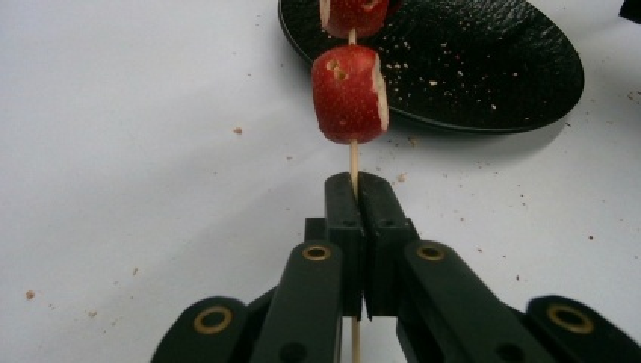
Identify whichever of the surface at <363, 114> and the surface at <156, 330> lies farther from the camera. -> the surface at <156, 330>
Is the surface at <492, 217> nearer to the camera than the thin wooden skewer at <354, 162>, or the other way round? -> the thin wooden skewer at <354, 162>
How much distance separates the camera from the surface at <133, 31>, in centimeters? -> about 21.5 centimeters
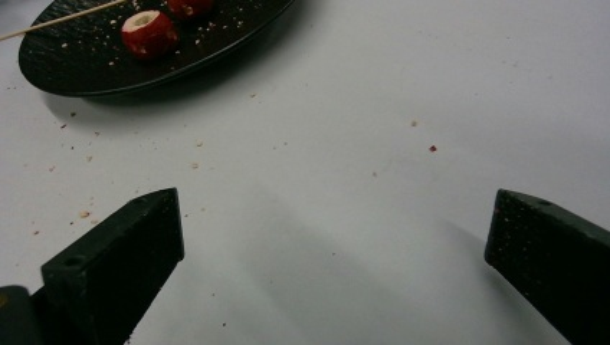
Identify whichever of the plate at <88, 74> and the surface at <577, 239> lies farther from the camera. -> the plate at <88, 74>
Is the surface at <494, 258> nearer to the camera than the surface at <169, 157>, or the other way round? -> the surface at <494, 258>
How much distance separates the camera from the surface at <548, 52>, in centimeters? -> about 14.5 centimeters
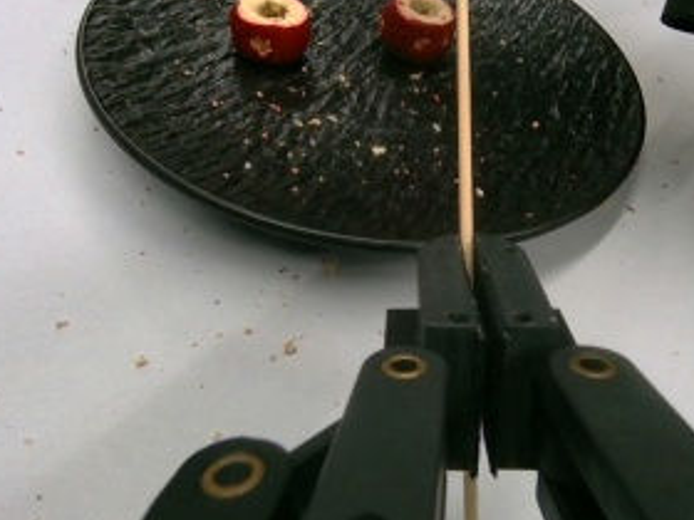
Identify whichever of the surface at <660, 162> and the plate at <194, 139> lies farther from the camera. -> the surface at <660, 162>
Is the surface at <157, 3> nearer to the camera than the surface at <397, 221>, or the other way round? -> the surface at <397, 221>
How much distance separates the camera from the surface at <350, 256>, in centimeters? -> about 16.9 centimeters
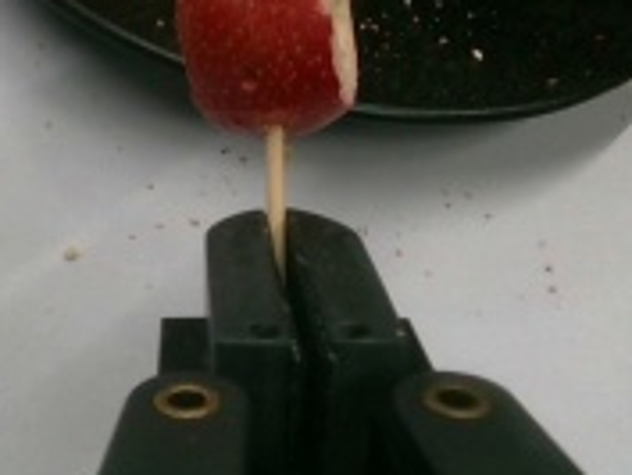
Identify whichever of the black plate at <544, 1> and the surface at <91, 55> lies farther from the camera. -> the black plate at <544, 1>
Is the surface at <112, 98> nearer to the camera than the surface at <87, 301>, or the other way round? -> the surface at <87, 301>
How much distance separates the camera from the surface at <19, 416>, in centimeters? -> about 13.0 centimeters
